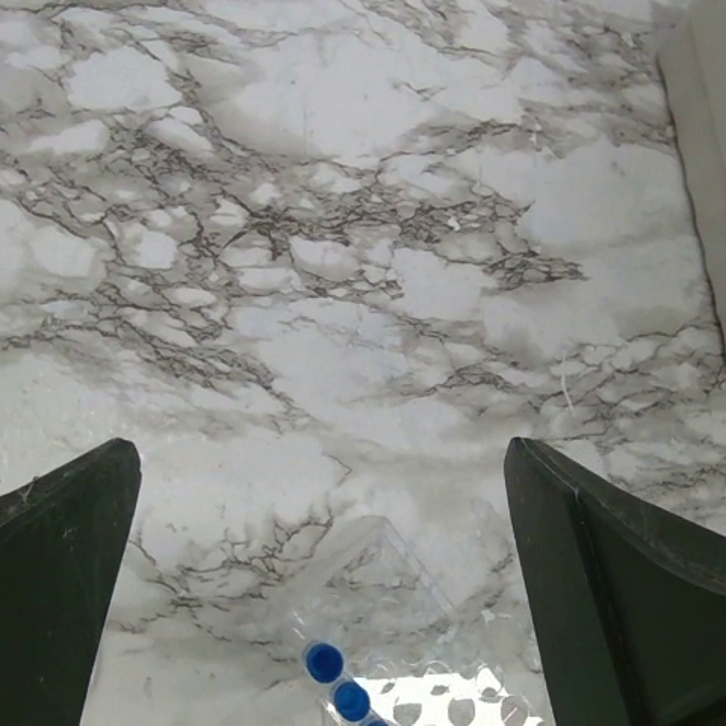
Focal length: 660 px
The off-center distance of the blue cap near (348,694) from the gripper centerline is 0.4cm to the right.
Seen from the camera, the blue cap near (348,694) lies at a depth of 24.5cm.
